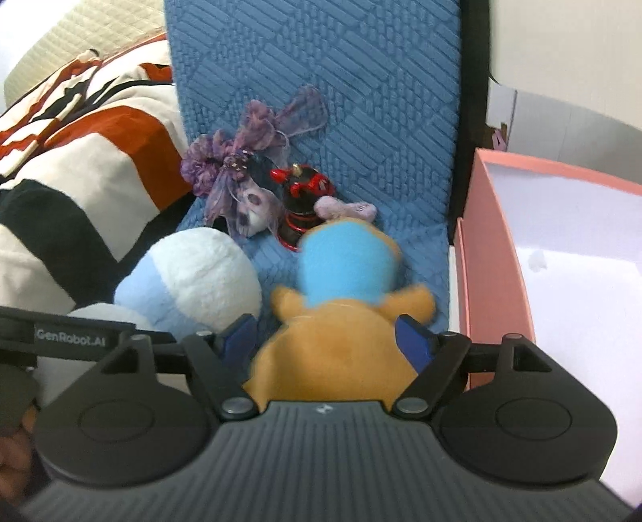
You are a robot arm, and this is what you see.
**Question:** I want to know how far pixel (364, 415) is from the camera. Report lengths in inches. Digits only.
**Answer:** 2.1

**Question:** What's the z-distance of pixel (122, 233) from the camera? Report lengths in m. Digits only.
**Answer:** 0.302

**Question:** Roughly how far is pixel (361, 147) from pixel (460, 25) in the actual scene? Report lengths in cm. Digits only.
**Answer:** 16.3

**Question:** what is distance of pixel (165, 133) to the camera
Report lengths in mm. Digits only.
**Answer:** 367

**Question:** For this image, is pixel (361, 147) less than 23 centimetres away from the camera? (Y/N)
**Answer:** N.

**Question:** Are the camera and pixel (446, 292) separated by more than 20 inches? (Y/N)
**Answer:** N.

